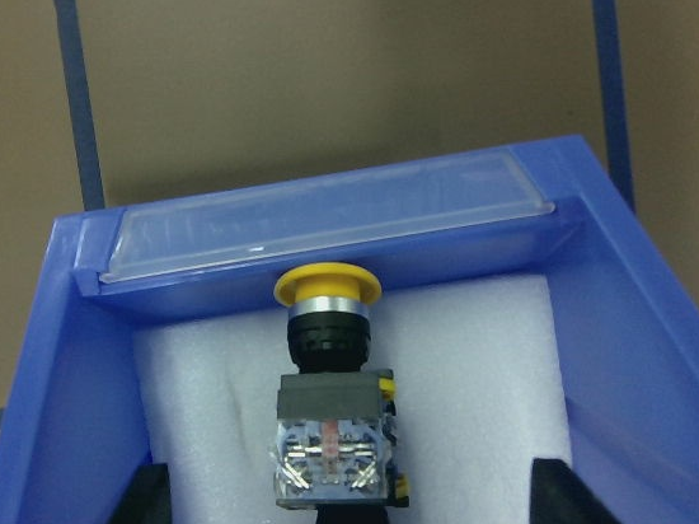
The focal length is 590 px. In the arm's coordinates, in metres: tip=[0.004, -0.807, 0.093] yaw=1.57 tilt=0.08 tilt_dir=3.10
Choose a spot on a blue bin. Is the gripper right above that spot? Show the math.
Blue bin: pixel (24, 454)
Where the gripper would land: (338, 438)
Gap right in the picture ≈ -0.089 m
Gap up in the picture ≈ 0.006 m, after correcting for the viewing angle (in raw pixels, the point is below the landing spot)
Picture right, in the arm's axes = (cos(yaw), sin(yaw)) = (cos(1.57), sin(1.57)) = (0.001, 1.000)
Picture up, in the arm's axes = (-sin(yaw), cos(yaw)) = (-1.000, 0.001)
Move = gap right × picture right + gap up × picture up = -0.089 × (0.001, 1.000) + 0.006 × (-1.000, 0.001) = (-0.006, -0.089) m
Goal = tip + move = (0.004, -0.807) + (-0.006, -0.089) = (-0.002, -0.896) m
Distance to move = √((-0.006)² + (-0.089)²) = 0.089 m
Lined up (within 0.02 m)? 0.089 ≥ 0.02, so no
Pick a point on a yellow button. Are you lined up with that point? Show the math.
Yellow button: pixel (331, 382)
Where the gripper would land: (338, 438)
Gap right in the picture ≈ -0.001 m
Gap up in the picture ≈ 0.017 m
Picture right, in the arm's axes = (cos(yaw), sin(yaw)) = (cos(1.57), sin(1.57)) = (0.001, 1.000)
Picture up, in the arm's axes = (-sin(yaw), cos(yaw)) = (-1.000, 0.001)
Move = gap right × picture right + gap up × picture up = -0.001 × (0.001, 1.000) + 0.017 × (-1.000, 0.001) = (-0.017, -0.001) m
Goal = tip + move = (0.004, -0.807) + (-0.017, -0.001) = (-0.013, -0.808) m
Distance to move = √((-0.017)² + (-0.001)²) = 0.017 m
Lined up (within 0.02 m)? 0.017 < 0.02, so yes
